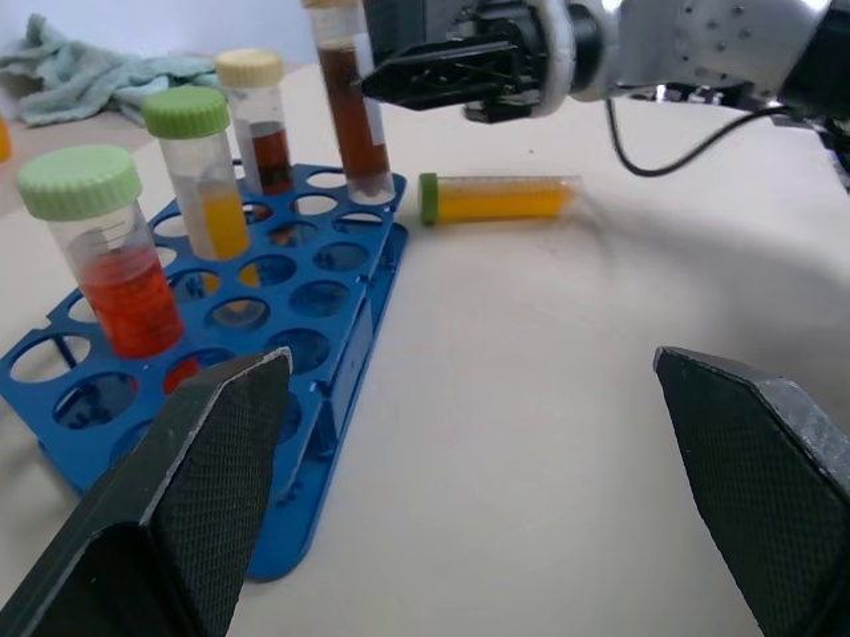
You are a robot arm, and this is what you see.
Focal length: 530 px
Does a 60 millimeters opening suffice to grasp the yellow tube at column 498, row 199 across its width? Yes.
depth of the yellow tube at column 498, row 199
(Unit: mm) 373 millimeters, roughly.
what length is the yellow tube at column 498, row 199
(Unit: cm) 11.0 centimeters.
